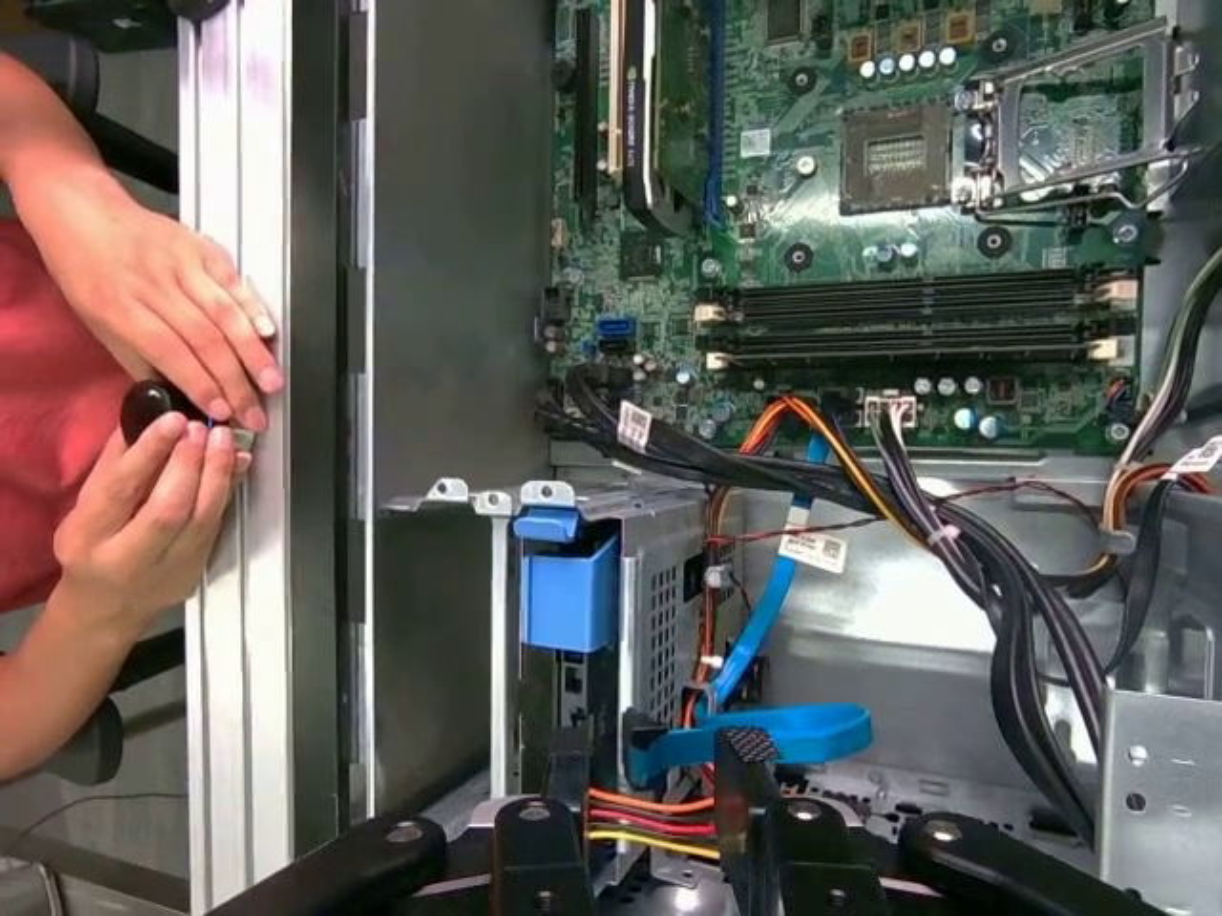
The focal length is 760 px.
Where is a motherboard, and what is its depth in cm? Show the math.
Pixel: (863, 208)
Edge pixels: (553, 215), (1150, 227)
Span in the image = √((1150 − 553)² + (227 − 215)²) = 597 px
Real span ≈ 24.9 cm
Depth = focal length × real span ÷ span in the image = 760 × 24.9 ÷ 597 = 31.7 cm
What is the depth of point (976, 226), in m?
0.297
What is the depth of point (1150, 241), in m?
0.280
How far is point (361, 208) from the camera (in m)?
0.229
